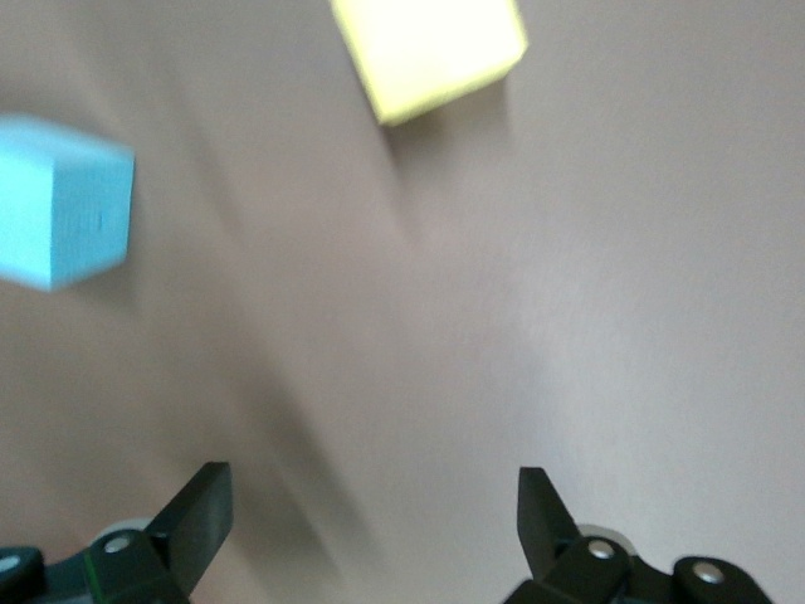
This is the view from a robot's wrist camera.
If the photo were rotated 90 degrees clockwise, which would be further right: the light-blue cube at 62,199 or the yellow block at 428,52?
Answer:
The yellow block.
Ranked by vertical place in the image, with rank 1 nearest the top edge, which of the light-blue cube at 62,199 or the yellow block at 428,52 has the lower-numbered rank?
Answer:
The yellow block.
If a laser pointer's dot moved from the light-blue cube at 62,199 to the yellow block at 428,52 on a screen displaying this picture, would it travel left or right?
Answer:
Right.
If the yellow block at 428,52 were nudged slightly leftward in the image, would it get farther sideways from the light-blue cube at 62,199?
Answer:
No.
